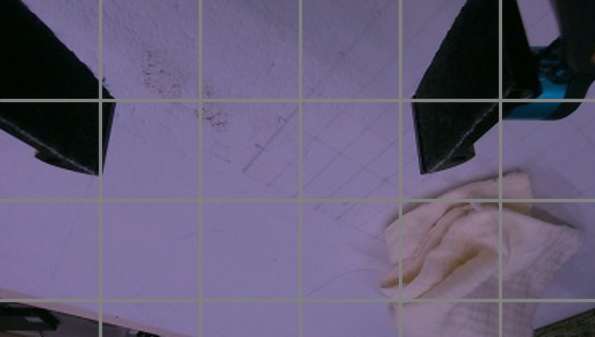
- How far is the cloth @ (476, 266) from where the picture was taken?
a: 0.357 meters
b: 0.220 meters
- b
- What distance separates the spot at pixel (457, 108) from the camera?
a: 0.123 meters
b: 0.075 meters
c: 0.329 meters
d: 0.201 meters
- b
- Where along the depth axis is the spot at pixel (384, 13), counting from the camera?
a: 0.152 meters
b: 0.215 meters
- a
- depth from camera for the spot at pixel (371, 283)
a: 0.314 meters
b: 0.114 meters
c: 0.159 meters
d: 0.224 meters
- a
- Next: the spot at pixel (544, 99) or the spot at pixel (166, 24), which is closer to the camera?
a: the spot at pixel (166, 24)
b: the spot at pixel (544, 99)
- b
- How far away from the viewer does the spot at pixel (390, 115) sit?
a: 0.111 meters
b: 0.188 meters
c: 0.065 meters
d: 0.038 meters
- b
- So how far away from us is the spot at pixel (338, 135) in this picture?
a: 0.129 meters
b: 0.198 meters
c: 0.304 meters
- b
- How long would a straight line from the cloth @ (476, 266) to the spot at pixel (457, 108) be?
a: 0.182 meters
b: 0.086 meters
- a
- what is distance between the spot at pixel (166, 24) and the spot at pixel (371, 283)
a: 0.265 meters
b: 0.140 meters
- a
